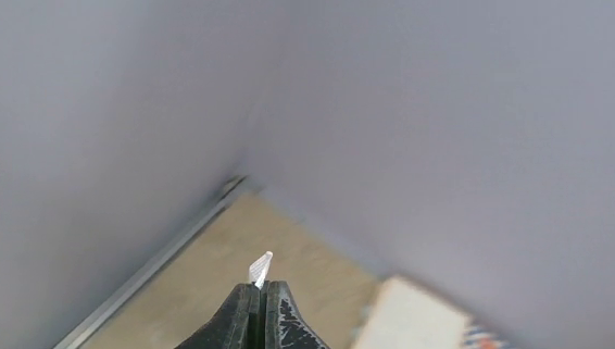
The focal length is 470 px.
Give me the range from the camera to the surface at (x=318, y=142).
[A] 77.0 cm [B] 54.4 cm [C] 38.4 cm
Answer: A
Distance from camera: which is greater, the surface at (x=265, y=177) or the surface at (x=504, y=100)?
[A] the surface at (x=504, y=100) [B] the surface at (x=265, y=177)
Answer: B
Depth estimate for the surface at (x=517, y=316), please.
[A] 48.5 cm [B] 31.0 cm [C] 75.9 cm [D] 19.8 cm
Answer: C
